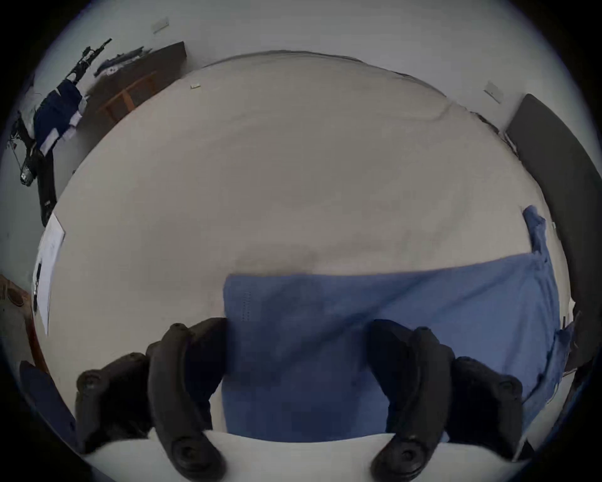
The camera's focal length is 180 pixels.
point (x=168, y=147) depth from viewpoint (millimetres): 175
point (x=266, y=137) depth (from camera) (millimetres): 175
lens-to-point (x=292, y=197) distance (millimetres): 137
